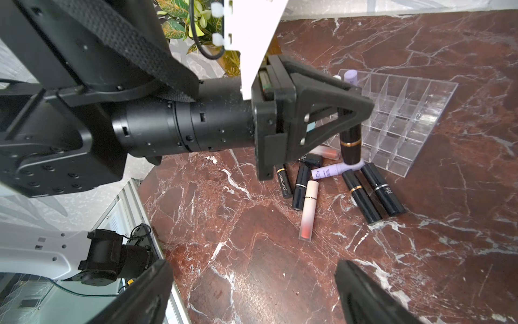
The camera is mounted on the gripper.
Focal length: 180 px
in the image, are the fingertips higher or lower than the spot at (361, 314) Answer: higher
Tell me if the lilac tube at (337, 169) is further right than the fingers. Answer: yep
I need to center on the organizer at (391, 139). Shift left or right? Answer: right
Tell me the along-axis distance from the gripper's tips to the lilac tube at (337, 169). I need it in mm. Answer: 205 mm
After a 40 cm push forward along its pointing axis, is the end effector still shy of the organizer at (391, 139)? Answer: nope
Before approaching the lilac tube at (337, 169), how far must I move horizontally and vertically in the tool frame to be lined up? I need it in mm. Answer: right: 138 mm and down: 56 mm
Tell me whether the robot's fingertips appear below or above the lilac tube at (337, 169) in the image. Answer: below
